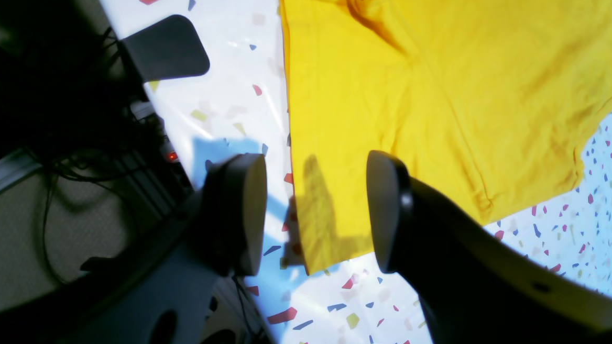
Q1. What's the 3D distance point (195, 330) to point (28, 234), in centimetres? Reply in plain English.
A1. Straight line: 96.8 centimetres.

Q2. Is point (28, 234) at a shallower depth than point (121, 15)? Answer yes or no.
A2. No.

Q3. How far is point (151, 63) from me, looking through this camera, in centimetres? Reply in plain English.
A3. Around 17.0 centimetres.

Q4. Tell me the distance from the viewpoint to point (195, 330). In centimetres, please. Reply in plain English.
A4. 8.0 centimetres, roughly.

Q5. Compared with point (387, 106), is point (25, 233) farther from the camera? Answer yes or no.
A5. Yes.

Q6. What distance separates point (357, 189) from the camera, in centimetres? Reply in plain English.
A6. About 22.5 centimetres.

